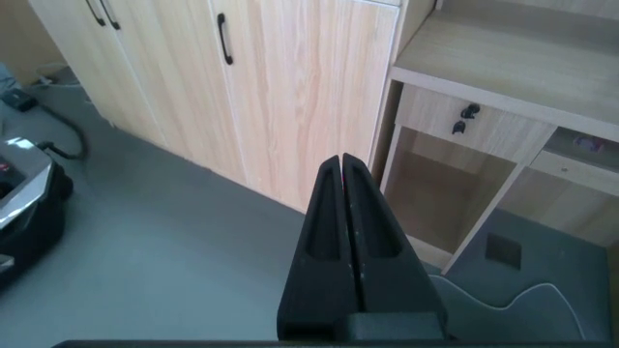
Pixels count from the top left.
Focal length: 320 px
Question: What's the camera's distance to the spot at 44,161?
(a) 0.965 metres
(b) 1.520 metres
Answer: (a) 0.965 metres

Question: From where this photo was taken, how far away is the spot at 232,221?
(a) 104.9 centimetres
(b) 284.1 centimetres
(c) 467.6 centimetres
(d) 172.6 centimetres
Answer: (a) 104.9 centimetres

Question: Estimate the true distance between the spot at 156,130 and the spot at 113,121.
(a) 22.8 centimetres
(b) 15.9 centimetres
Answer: (a) 22.8 centimetres

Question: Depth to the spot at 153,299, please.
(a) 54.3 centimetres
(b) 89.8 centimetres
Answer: (b) 89.8 centimetres

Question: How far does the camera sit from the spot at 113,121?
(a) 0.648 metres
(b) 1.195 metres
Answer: (b) 1.195 metres

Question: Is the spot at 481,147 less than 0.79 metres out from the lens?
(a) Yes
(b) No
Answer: (a) Yes

